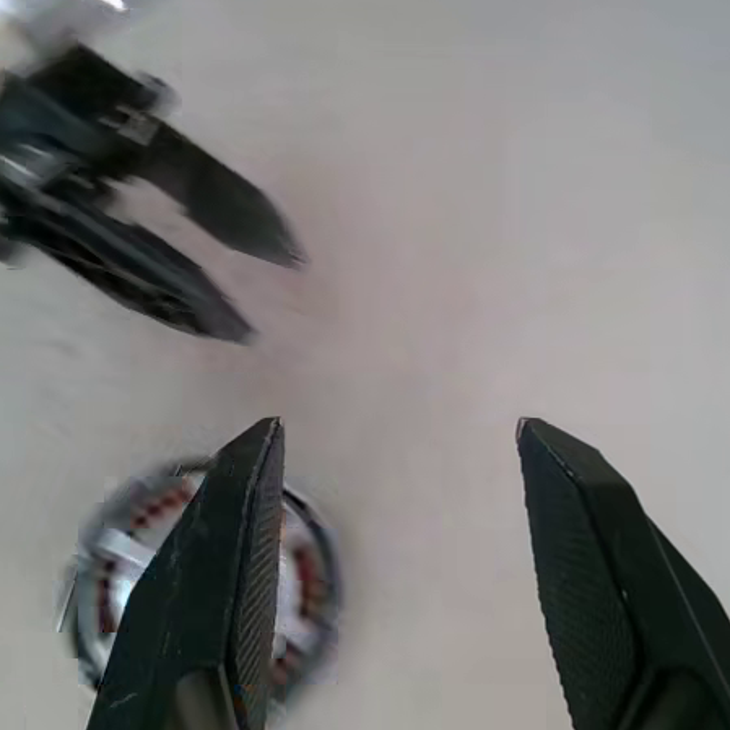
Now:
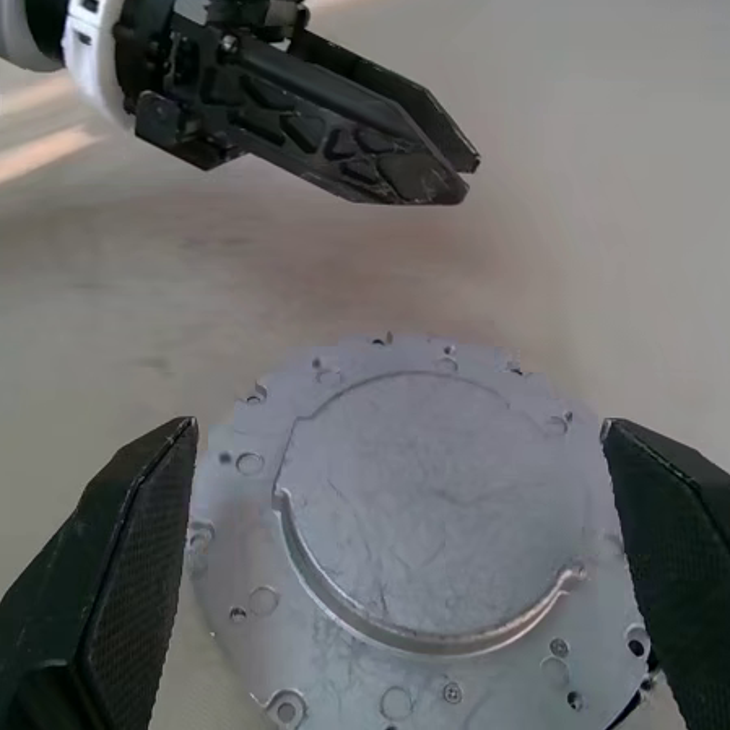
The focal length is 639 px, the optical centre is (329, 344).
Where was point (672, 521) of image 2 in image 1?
on the gripper
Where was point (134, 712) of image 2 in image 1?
on the gripper
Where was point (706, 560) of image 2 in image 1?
on the gripper
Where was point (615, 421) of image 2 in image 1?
on the gripper
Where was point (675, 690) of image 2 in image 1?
on the gripper
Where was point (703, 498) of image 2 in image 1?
on the gripper
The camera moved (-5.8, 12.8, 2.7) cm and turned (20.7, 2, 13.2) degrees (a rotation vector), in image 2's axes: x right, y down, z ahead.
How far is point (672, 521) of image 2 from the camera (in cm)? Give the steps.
Match in image 1: it moves with the camera, so can't triangulate
Depth ≈ 8.1 cm
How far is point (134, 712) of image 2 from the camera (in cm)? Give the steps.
Match in image 1: it moves with the camera, so can't triangulate
Depth ≈ 7.0 cm
